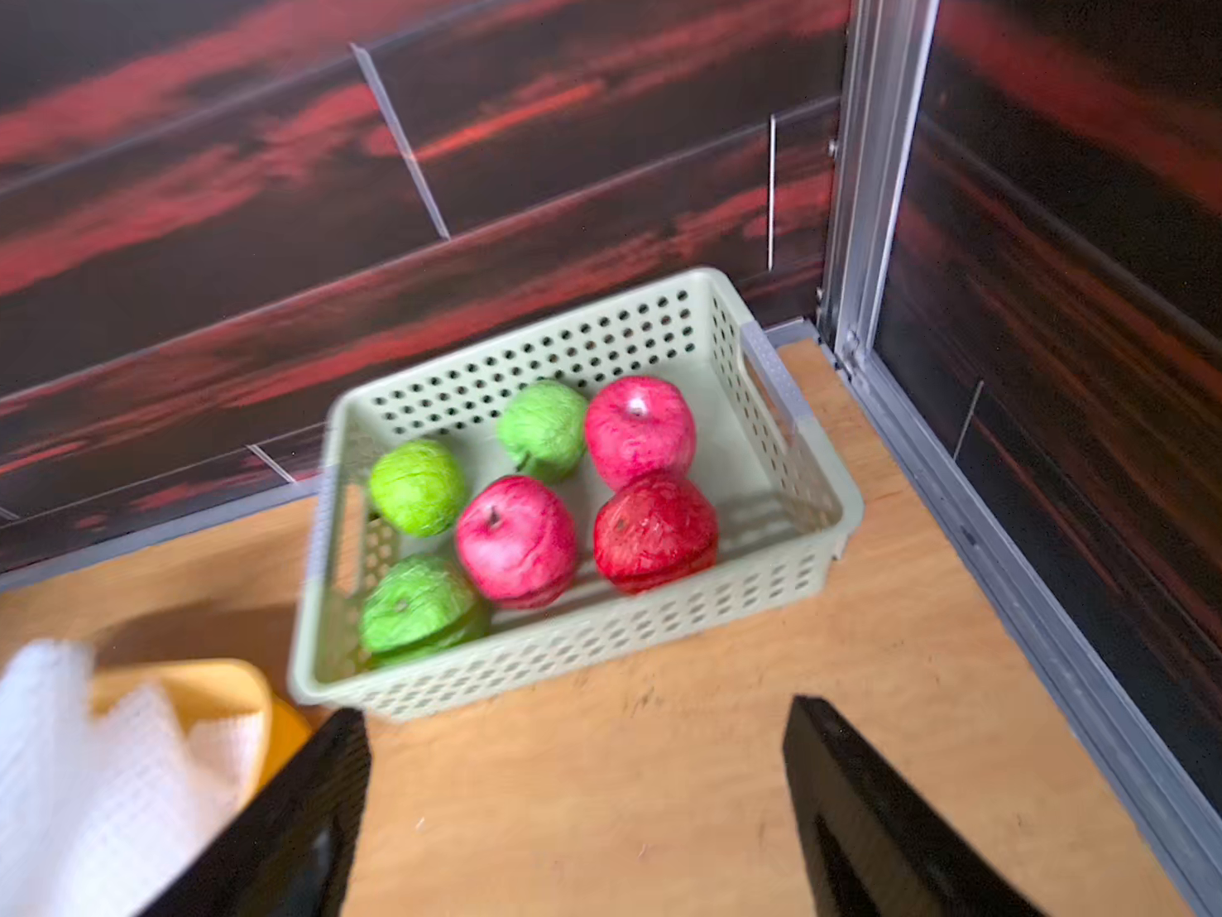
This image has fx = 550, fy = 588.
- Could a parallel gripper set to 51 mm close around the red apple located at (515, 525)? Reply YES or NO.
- NO.
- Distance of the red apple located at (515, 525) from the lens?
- 317 mm.
